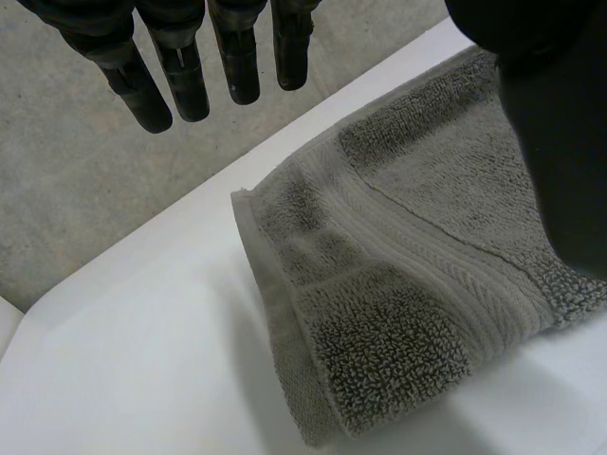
Tell me the distance from the viewpoint to the spot at [43, 45].
=> roughly 0.450 m
Range to the spot at [229, 301]?
=> roughly 0.281 m
Estimate the real-world distance between the spot at [43, 45] and the spot at [83, 417].
=> roughly 0.437 m
